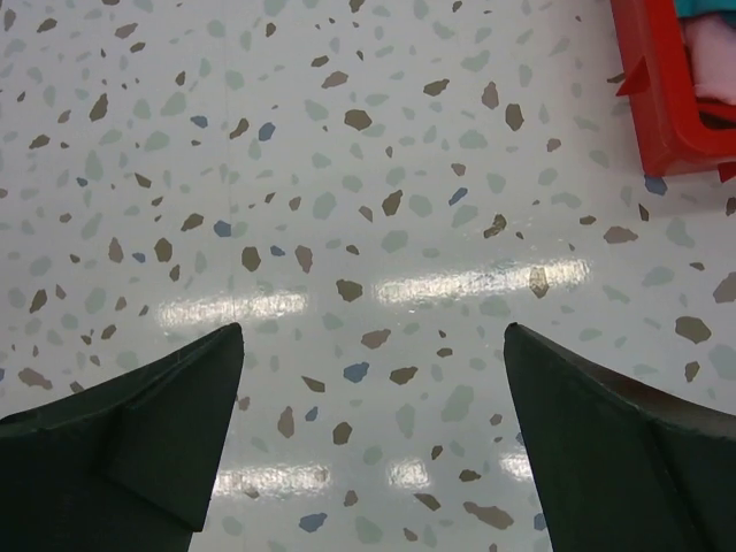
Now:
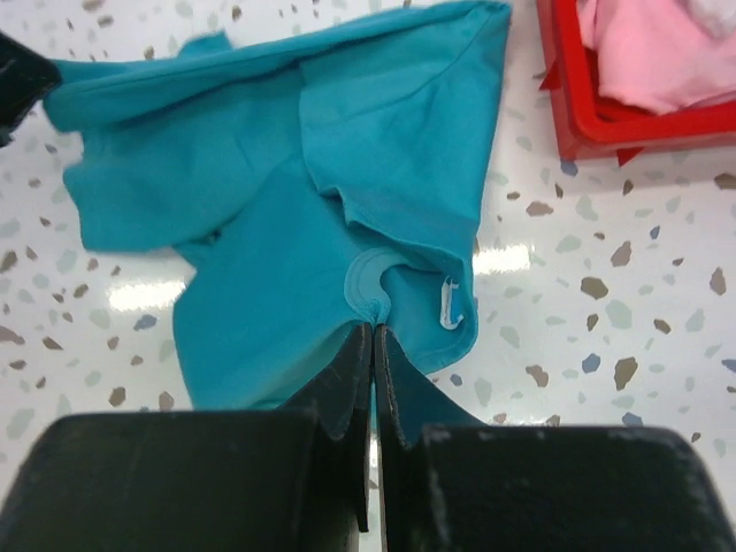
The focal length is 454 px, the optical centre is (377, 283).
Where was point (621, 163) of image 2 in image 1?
[724, 179]
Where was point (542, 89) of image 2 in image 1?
[620, 94]
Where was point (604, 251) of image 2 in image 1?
[704, 284]
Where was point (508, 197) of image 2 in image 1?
[582, 221]
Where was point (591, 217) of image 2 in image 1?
[686, 244]
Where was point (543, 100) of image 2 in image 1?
[621, 107]
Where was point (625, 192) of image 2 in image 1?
[728, 212]
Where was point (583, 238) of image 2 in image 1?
[677, 269]
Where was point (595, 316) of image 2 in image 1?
[695, 365]
